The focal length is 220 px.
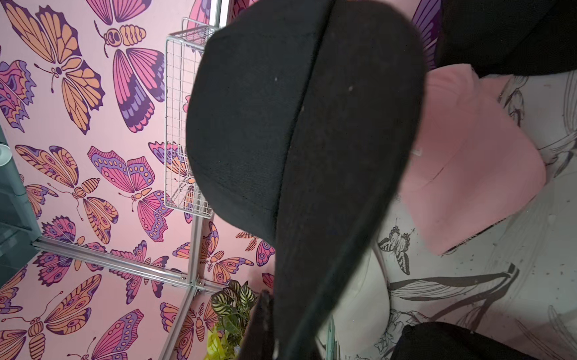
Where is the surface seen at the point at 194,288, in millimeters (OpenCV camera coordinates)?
(-341, 364, 794)

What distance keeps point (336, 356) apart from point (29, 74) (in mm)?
898

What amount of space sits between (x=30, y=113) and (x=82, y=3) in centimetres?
32.3

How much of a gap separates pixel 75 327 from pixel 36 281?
0.695 ft

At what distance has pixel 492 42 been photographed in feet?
0.92

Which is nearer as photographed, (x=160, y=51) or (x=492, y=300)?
(x=492, y=300)

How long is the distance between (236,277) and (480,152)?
0.78 m

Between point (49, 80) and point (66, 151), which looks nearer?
point (49, 80)

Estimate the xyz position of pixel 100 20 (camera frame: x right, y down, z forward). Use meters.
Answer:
(-0.365, -0.289, 0.409)

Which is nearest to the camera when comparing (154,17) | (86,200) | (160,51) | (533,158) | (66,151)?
(533,158)

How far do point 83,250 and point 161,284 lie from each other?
11.56 inches

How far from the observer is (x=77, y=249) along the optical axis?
0.76 metres

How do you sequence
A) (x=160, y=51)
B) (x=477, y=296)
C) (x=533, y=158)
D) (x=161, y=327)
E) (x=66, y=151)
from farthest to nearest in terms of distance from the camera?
(x=161, y=327) → (x=66, y=151) → (x=160, y=51) → (x=477, y=296) → (x=533, y=158)

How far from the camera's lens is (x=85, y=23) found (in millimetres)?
413

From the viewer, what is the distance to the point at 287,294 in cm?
7.5

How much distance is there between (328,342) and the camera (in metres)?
0.52

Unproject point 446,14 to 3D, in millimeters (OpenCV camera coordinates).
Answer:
(208, -204, 303)

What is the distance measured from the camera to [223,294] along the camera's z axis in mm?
658

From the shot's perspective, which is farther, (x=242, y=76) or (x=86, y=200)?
(x=86, y=200)

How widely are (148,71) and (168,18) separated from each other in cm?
11.2

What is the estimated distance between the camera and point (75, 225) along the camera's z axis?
2.354 ft

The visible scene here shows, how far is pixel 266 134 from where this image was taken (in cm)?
12.7

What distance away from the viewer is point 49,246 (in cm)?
73.6
